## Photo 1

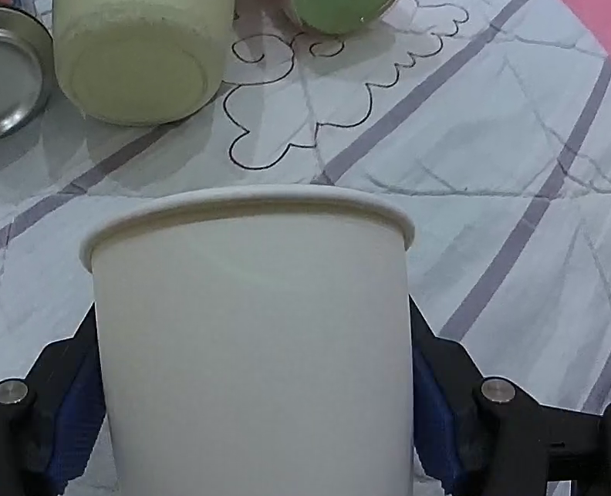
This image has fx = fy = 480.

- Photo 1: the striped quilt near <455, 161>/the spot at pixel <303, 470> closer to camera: the spot at pixel <303, 470>
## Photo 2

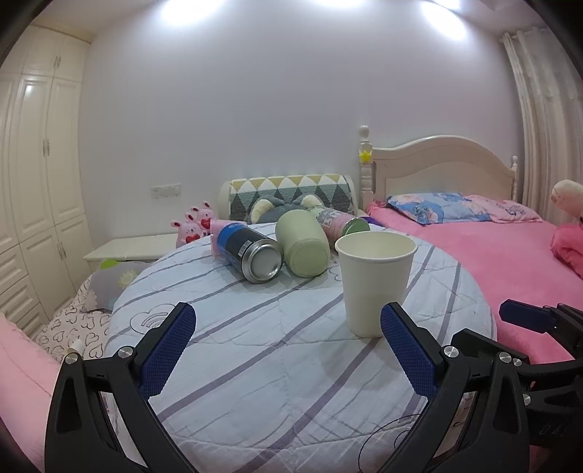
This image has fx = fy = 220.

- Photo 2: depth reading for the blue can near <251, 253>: 282 mm
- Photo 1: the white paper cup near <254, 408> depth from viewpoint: 69 mm
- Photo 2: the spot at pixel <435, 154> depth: 1200 mm
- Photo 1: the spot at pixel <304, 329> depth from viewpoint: 71 mm
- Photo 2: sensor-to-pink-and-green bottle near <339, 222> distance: 354 mm
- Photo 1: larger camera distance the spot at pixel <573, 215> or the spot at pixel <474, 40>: the spot at pixel <474, 40>
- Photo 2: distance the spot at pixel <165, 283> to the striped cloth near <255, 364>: 210 mm
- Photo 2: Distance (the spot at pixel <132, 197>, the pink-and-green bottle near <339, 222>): 1562 mm
